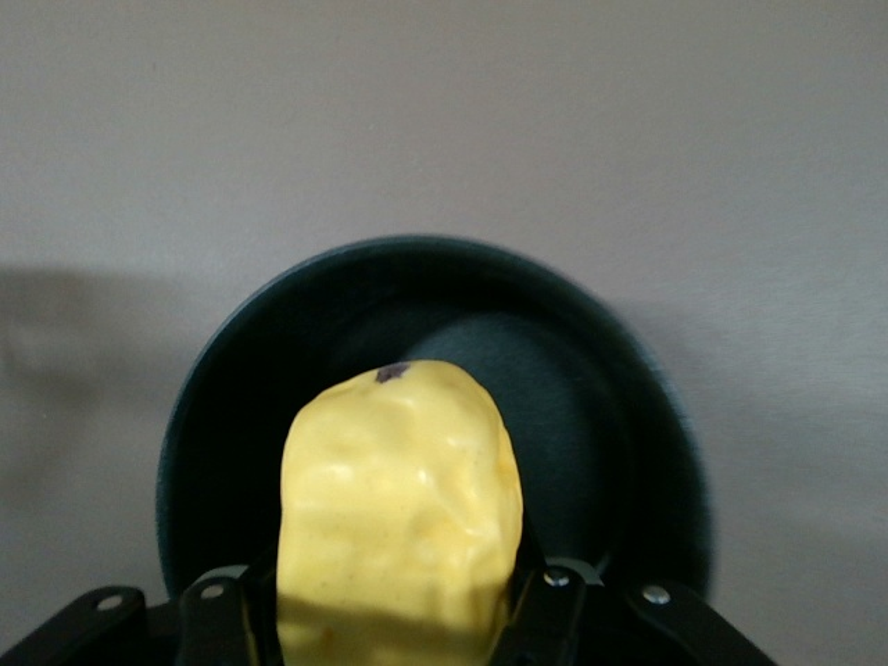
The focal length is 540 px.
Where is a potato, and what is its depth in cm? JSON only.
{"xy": [398, 507], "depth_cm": 11.3}
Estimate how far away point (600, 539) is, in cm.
21.9
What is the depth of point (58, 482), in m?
0.281
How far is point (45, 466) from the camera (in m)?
0.283
